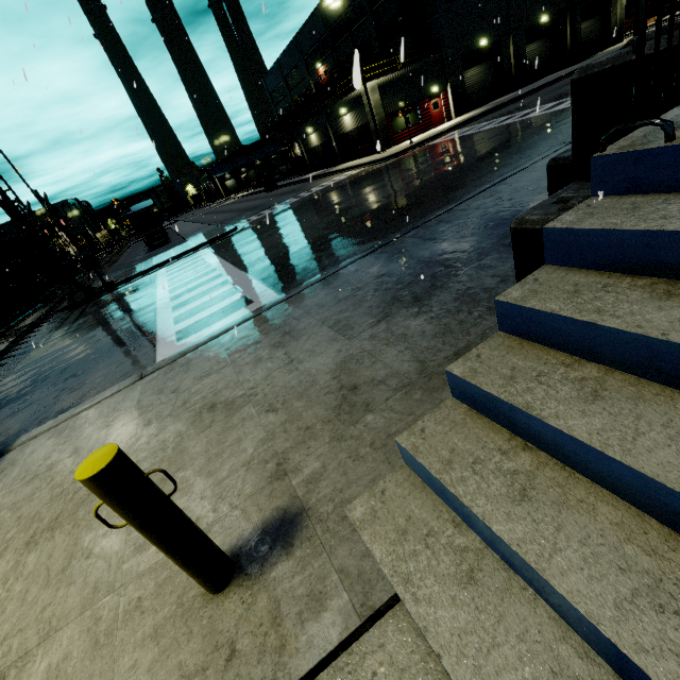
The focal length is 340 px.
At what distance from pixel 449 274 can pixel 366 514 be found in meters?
3.60

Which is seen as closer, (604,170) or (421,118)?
(604,170)

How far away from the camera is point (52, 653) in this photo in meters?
2.22

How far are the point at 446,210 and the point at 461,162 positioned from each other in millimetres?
7481

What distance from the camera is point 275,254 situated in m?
11.2

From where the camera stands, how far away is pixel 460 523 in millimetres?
1857

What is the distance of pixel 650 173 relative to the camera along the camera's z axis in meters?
2.02

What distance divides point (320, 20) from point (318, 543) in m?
52.4

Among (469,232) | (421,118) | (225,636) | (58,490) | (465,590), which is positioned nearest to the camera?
(465,590)

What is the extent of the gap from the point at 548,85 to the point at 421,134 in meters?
10.1

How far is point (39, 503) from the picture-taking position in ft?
12.1

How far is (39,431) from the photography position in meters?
5.24

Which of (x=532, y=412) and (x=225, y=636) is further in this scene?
(x=225, y=636)

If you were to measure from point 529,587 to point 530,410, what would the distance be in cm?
78

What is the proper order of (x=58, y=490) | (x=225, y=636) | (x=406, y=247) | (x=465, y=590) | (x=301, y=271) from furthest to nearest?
(x=301, y=271)
(x=406, y=247)
(x=58, y=490)
(x=225, y=636)
(x=465, y=590)

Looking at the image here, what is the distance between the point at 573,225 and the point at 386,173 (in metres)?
18.2

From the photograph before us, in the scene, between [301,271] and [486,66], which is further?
[486,66]

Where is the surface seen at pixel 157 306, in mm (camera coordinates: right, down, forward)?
(-5925, -1088, 11055)

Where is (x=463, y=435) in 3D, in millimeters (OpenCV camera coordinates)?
(740, 568, 2031)

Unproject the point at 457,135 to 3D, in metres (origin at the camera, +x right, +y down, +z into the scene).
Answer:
(7.35, -12.80, 21.28)

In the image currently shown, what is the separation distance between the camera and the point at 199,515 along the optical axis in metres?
2.75

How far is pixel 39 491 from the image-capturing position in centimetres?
389

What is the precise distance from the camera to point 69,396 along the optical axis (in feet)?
22.8
